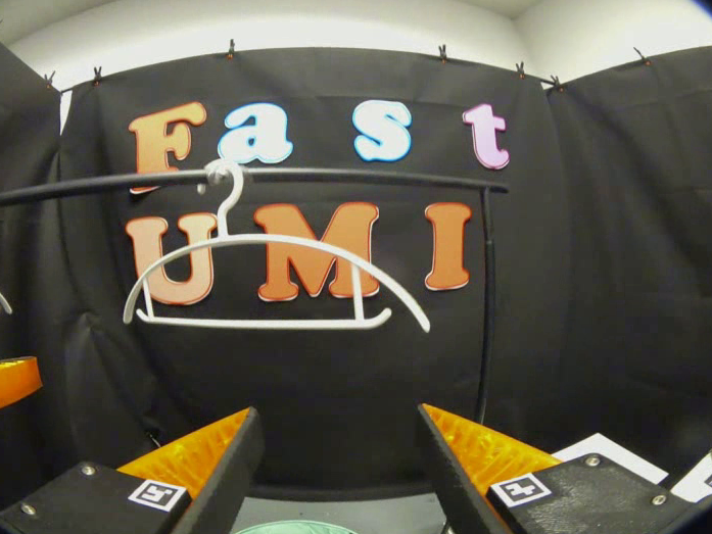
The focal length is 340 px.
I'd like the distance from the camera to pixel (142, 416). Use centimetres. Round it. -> Around 100 cm
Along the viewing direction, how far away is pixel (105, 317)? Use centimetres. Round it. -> Around 94 cm
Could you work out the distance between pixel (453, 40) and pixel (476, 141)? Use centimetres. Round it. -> Around 63 cm
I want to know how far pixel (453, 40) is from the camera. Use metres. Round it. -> Around 1.09 m
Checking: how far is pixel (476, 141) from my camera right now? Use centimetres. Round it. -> Around 110 cm
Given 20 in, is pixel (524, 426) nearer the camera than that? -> No
